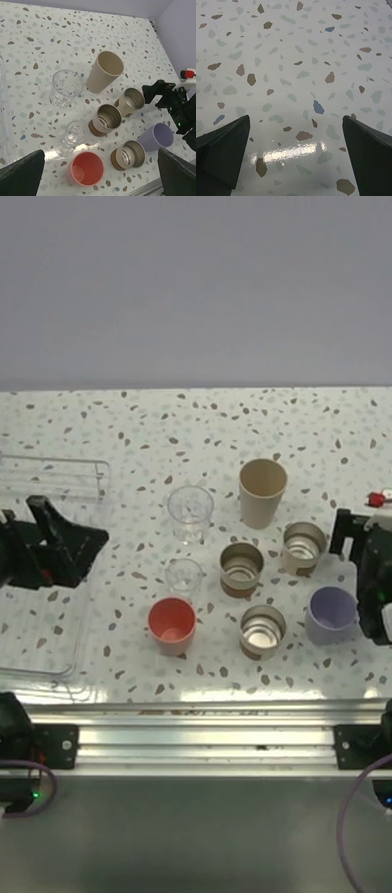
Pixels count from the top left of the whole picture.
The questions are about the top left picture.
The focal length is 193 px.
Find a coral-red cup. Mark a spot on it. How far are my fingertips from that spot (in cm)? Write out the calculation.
Where the fingertips would meet: pixel (101, 151), depth ≈ 14.8 cm
Coral-red cup: pixel (86, 168), depth ≈ 50.6 cm
Forward = object depth − fingertip depth = 50.6 − 14.8 = 35.8 cm
Right of the fingertips ≈ -6.0 cm
Down from the fingertips ≈ 10.4 cm
Total distance = √(forward² + right² + down²) = √(35.8² + (-6.0)² + 10.4²) = 37.8 cm
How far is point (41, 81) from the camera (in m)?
0.571
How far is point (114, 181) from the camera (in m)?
0.556
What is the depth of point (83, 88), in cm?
62.8
